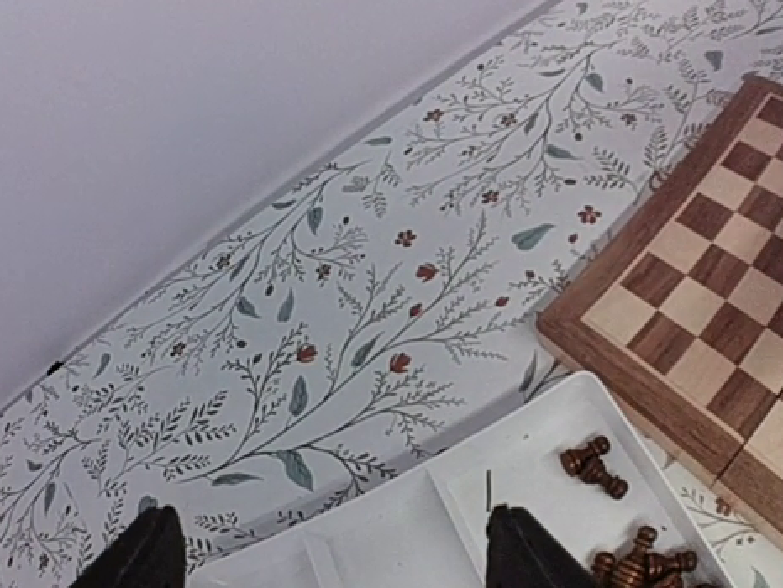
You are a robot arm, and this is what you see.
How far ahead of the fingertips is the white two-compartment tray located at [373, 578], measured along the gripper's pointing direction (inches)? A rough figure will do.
approximately 5 in
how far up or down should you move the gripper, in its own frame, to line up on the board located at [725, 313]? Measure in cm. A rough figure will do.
6 cm down
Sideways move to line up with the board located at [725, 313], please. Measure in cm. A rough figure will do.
22 cm right
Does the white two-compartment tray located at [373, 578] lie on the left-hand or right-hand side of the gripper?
right
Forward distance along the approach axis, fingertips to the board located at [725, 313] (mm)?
approximately 168 mm
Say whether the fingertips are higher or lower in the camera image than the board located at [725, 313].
lower
